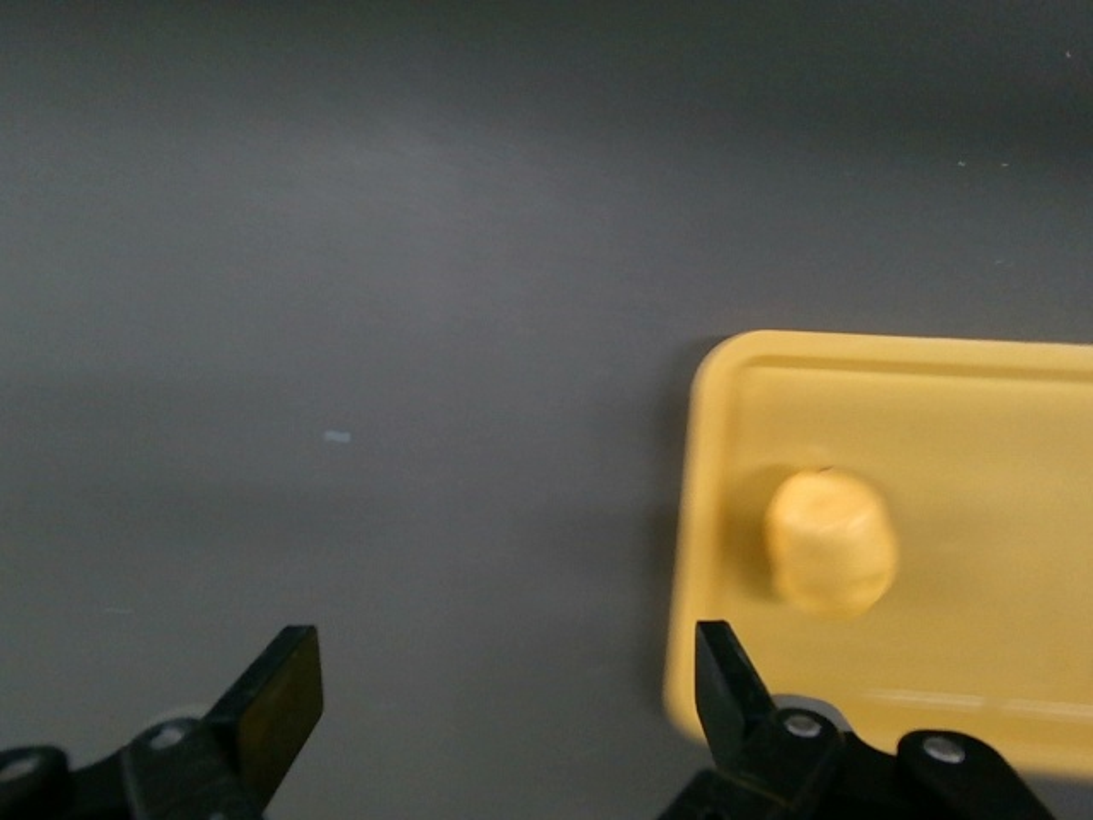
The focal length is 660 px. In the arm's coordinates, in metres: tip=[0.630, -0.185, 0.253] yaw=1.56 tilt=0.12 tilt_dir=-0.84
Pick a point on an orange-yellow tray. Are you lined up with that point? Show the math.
Orange-yellow tray: pixel (969, 434)
Where the gripper would land: (572, 445)
Error right in the picture ≈ 0.238 m
Error up in the picture ≈ 0.007 m
Picture right, in the arm's axes = (cos(yaw), sin(yaw)) = (cos(1.56), sin(1.56)) = (0.011, 1.000)
Picture up, in the arm's axes = (-sin(yaw), cos(yaw)) = (-1.000, 0.011)
Move = error right * picture right + error up * picture up = 0.238 * (0.011, 1.000) + 0.007 * (-1.000, 0.011) = (-0.004, 0.238) m
Goal = tip + move = (0.630, -0.185) + (-0.004, 0.238) = (0.626, 0.053) m
Length of the move = sqrt((-0.004)^2 + 0.238^2) = 0.238 m
Lined up (within 0.02 m)? 0.238 >= 0.02, so no
